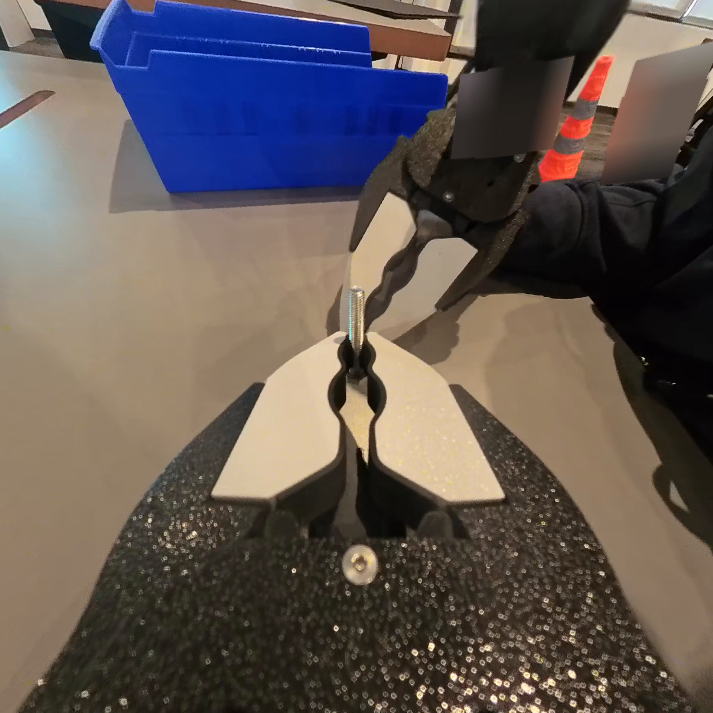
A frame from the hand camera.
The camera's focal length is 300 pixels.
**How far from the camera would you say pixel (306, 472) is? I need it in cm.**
Roughly 6.9 centimetres from the viewpoint.

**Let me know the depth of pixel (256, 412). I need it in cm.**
Somewhere near 8.5 centimetres.

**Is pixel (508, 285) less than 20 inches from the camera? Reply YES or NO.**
YES

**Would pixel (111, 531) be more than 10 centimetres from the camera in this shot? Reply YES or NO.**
YES

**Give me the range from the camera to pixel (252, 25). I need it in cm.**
Estimated at 34.5 centimetres.

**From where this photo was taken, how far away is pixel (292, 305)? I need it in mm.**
Maybe 225 millimetres.

